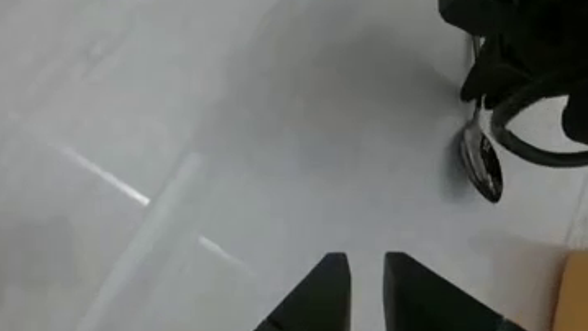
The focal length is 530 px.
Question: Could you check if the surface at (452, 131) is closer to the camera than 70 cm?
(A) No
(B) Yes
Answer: (B) Yes

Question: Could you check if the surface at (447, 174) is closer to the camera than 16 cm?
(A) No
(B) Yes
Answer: (A) No

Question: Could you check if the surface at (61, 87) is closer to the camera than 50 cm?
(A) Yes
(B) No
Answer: (A) Yes

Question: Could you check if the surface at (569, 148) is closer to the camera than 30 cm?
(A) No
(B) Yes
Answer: (A) No

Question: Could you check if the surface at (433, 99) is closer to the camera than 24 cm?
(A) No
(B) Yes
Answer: (A) No

